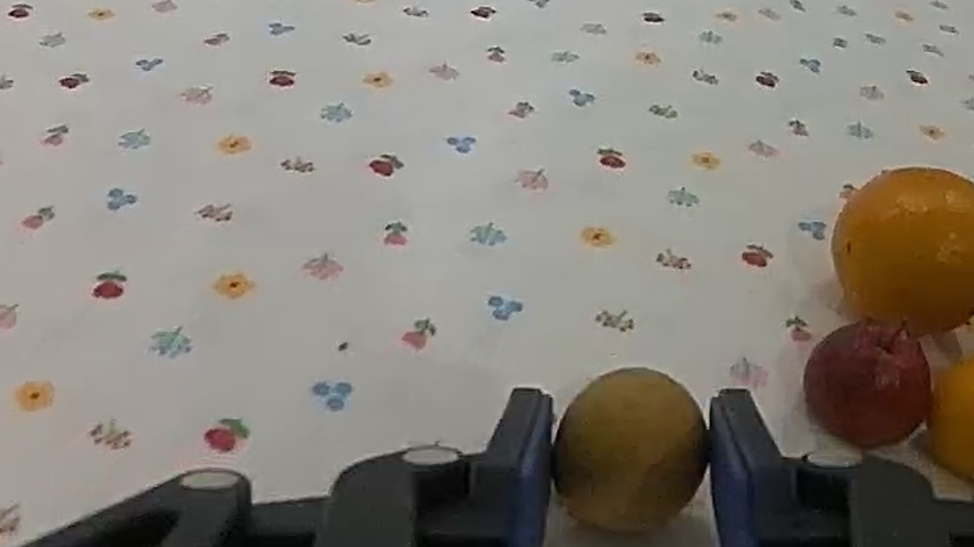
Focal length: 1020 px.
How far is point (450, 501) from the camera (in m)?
0.107
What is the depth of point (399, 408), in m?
0.176
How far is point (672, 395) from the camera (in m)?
0.149
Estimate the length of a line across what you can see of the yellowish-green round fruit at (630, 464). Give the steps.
Actual size ~ 2.6 cm
Edges: (630, 368), (630, 534)
Size in the image = 534 - 368 = 166 px
